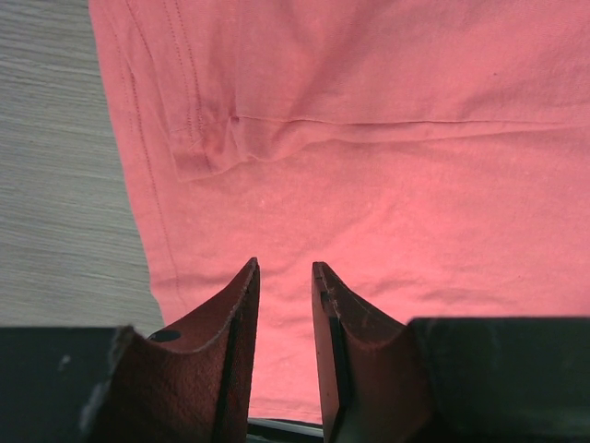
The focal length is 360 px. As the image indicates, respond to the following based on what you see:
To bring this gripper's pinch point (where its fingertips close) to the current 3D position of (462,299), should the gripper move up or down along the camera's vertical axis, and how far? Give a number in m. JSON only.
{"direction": "down", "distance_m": 0.034}

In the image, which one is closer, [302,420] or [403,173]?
[403,173]

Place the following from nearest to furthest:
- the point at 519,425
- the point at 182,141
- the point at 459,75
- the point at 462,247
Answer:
the point at 519,425 → the point at 459,75 → the point at 182,141 → the point at 462,247

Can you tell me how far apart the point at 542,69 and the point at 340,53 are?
10.2 cm

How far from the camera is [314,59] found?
18.5 cm

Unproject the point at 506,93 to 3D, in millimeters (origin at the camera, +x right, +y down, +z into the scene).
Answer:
(110, -68, 187)

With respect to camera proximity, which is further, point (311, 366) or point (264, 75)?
point (311, 366)

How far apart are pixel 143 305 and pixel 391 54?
0.249 meters

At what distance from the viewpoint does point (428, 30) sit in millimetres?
171

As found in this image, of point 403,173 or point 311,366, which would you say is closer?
point 403,173

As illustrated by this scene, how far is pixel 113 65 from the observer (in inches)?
8.12

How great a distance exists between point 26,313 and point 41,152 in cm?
15.2

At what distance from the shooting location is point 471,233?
0.228 m

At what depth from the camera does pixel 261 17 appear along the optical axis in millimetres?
174

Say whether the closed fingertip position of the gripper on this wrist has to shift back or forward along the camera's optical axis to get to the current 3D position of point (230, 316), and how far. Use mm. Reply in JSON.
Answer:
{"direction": "back", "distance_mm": 62}

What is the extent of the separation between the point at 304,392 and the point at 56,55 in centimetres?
29.9

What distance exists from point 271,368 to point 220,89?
21.7 cm

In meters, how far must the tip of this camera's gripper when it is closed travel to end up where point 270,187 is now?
0.091

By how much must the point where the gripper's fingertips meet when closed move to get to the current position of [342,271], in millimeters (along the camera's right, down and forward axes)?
(36, 15, 101)

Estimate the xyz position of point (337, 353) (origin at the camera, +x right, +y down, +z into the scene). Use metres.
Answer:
(0.009, 0.027, 0.075)

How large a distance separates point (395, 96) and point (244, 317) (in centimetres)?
14.3

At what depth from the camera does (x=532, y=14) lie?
0.553 feet

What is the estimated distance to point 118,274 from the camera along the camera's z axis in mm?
276

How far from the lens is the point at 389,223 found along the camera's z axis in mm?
231

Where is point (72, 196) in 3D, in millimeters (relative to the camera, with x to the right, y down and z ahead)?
(-156, -19, 250)

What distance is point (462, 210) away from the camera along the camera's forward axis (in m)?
0.222

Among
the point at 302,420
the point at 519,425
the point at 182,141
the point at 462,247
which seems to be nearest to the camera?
the point at 519,425
